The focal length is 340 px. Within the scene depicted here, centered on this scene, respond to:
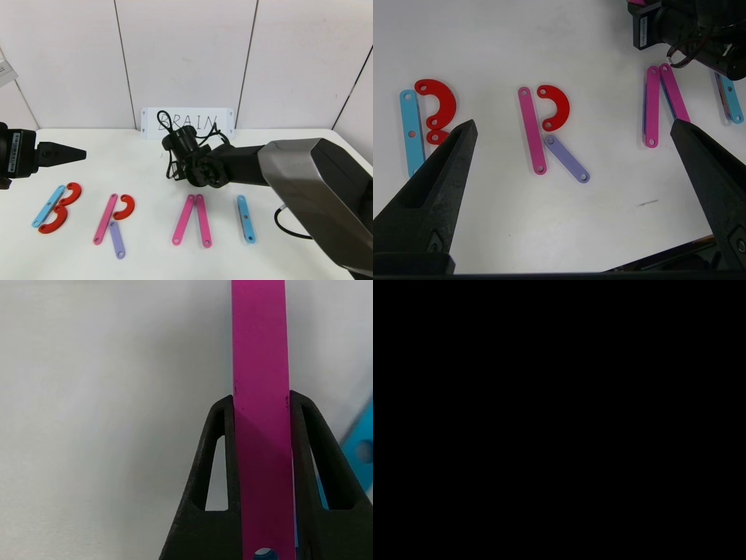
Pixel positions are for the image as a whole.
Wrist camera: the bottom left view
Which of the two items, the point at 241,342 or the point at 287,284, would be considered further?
the point at 287,284

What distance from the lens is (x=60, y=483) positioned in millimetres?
138

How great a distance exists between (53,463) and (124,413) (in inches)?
1.29

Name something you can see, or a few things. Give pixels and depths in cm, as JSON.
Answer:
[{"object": "pink strip", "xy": [259, 333], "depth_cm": 12.6}]

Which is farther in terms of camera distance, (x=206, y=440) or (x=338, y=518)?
(x=206, y=440)

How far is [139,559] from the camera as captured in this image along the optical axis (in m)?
0.13

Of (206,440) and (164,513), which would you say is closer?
(206,440)

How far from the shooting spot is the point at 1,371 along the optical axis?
5.74 inches

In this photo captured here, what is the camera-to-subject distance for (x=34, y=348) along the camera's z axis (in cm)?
14.7

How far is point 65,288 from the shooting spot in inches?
5.91

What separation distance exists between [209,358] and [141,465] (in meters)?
0.05

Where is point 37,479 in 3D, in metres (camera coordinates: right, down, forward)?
(-0.056, 0.023, 0.139)

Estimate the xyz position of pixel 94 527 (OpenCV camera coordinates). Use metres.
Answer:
(-0.034, 0.041, 0.135)

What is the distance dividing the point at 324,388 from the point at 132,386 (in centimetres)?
8.1

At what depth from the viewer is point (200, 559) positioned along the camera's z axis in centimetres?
7.6

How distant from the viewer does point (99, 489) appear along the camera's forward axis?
13.7 centimetres

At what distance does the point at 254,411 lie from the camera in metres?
0.12

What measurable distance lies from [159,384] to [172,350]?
0.01 meters
